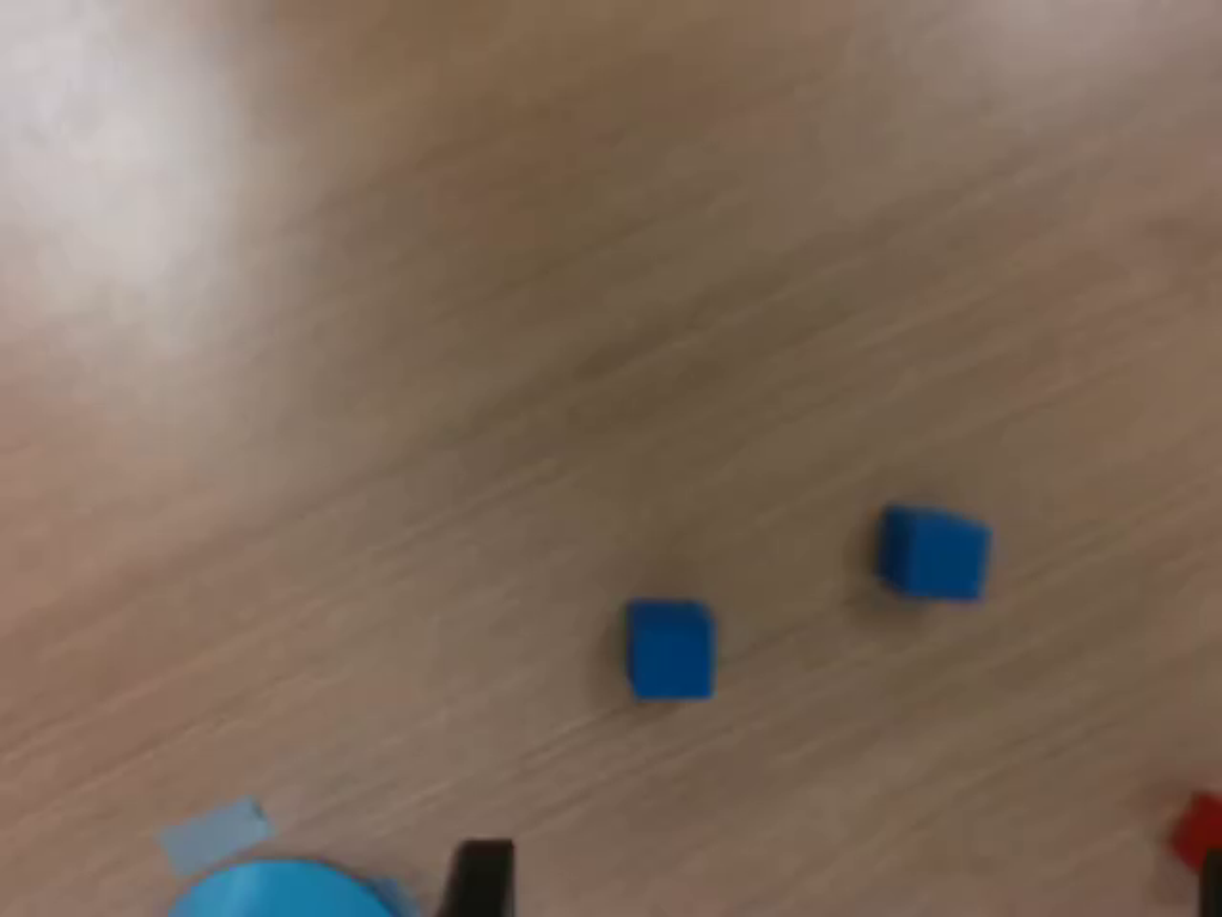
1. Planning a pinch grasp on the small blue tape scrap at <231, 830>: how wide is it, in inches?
0.6 inches
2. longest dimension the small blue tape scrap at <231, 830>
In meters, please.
0.033 meters
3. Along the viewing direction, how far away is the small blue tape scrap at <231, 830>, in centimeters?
38.1 centimeters
